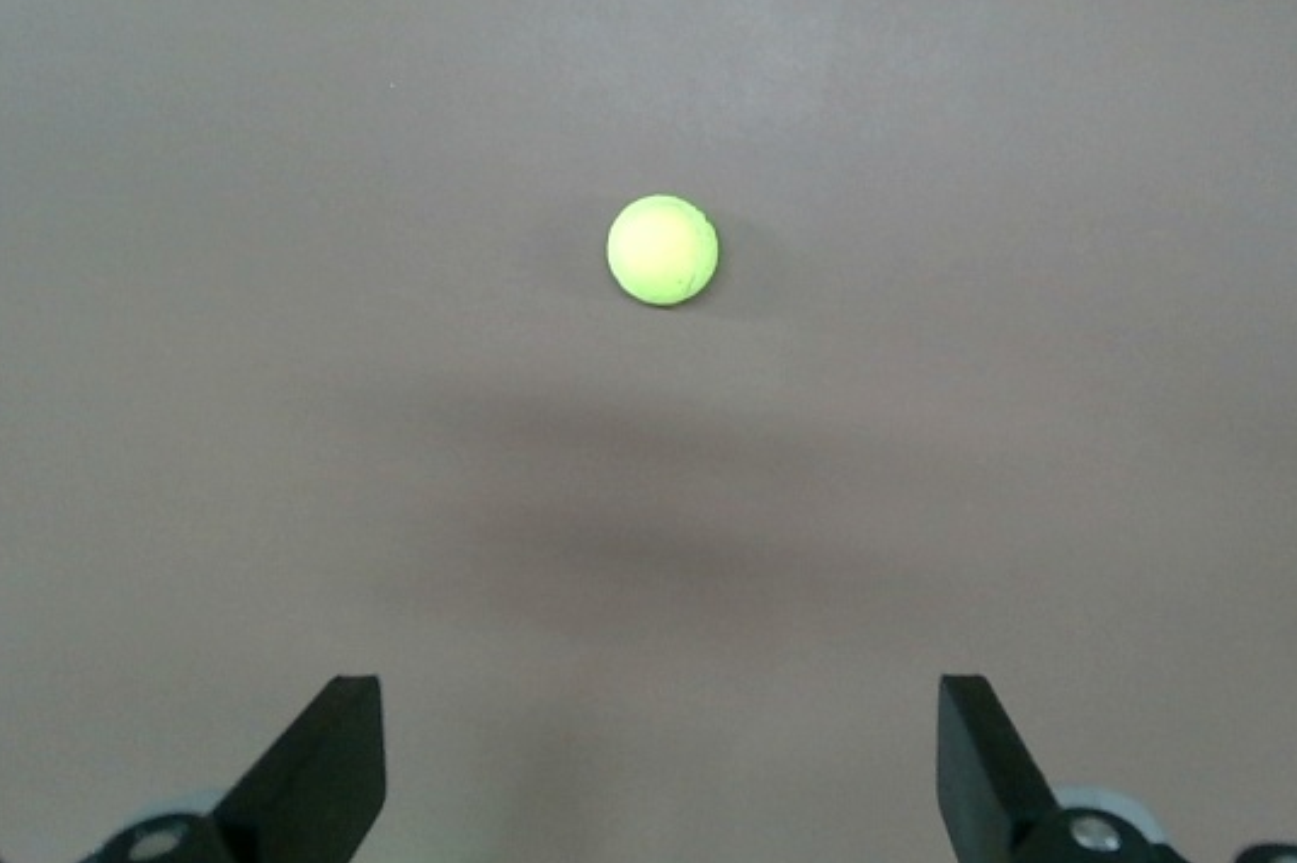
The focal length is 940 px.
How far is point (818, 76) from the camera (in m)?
0.577
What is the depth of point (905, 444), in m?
0.611
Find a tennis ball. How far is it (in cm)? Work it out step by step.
Position in the image: (663, 250)
Edge pixels: (623, 210), (701, 289)
Apparent size = sqrt((701 - 623)^2 + (289 - 210)^2) = 111 px
Actual size ≈ 6.7 cm
Depth = focal length * actual size / apparent size = 940 * 6.7 / 111 = 56.7 cm
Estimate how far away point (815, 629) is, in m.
0.631
